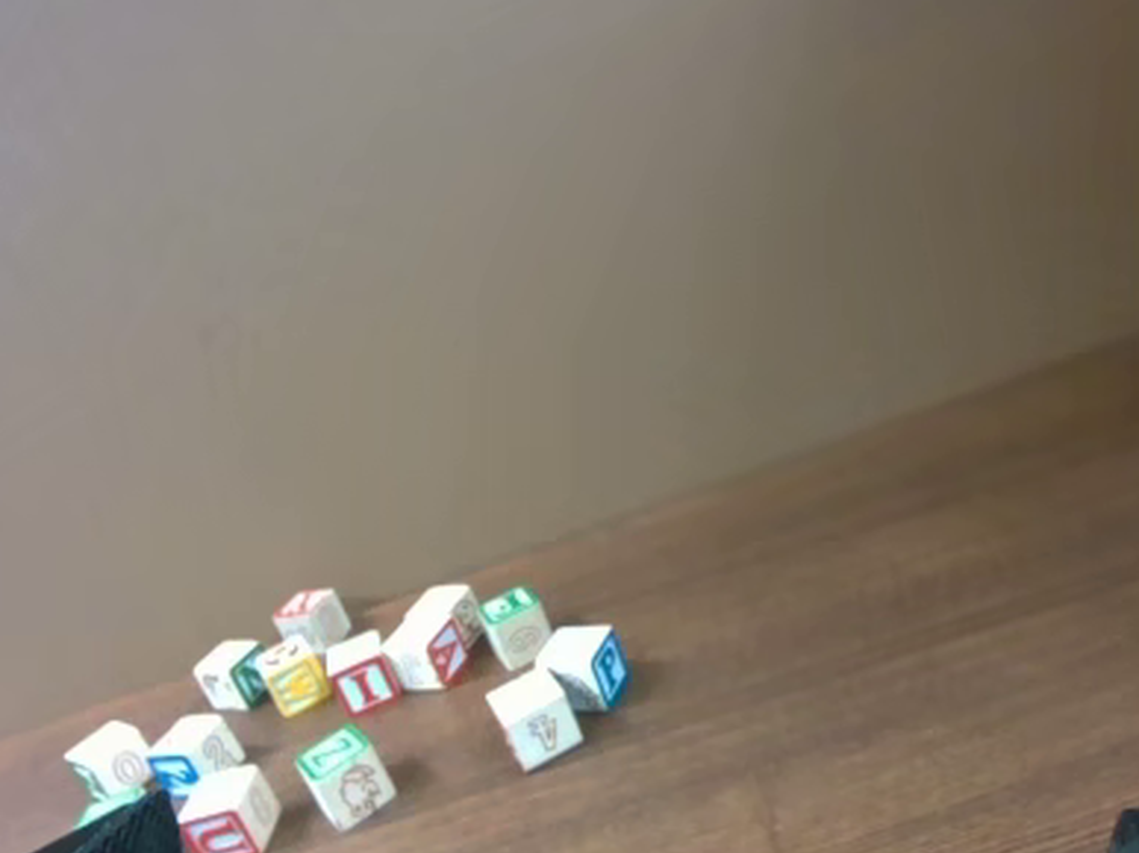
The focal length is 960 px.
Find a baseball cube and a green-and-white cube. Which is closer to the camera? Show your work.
Baseball cube: at (339, 766), depth ≈ 42.9 cm
Green-and-white cube: at (516, 625), depth ≈ 50.4 cm
Comparison: 42.9 < 50.4
Closer to the camera: baseball cube
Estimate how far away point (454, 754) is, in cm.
46.0
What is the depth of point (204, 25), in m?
0.508
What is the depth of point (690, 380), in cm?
62.6
